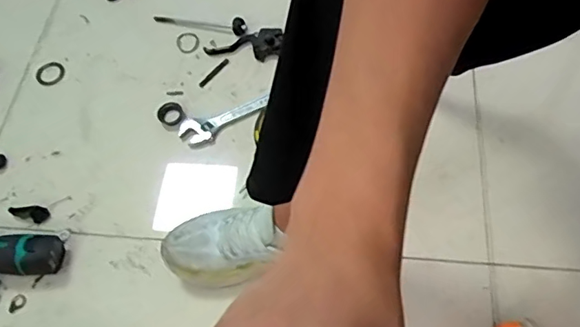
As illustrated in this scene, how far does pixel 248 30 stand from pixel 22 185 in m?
0.46

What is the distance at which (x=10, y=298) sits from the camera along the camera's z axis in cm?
73.0

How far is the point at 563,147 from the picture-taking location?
809 millimetres

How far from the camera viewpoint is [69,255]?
2.461ft

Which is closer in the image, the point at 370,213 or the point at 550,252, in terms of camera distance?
the point at 370,213

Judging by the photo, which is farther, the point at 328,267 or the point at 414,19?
the point at 414,19

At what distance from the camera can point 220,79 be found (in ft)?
2.91

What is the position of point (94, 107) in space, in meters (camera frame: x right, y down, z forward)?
(-0.336, -0.096, 0.870)

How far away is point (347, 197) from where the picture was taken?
8.44 inches

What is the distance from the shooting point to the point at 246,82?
86.9 cm

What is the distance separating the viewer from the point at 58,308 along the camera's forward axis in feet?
2.39

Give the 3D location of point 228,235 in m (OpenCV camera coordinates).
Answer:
(-0.082, 0.095, 0.670)

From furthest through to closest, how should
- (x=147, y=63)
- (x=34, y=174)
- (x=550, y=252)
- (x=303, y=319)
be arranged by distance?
1. (x=147, y=63)
2. (x=34, y=174)
3. (x=550, y=252)
4. (x=303, y=319)

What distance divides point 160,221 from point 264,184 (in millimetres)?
348

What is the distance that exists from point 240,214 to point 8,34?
0.76 metres

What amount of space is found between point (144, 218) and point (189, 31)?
380 mm

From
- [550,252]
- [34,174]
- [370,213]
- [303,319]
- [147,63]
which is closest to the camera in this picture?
[303,319]

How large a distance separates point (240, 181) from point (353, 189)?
58.8 centimetres

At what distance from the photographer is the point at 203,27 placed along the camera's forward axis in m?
0.95

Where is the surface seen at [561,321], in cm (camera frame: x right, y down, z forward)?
(36.2, 21.0, 67.1)

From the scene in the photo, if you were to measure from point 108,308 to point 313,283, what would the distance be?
0.61 m

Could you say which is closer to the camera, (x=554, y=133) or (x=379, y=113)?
(x=379, y=113)

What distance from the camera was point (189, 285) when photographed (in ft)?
2.36
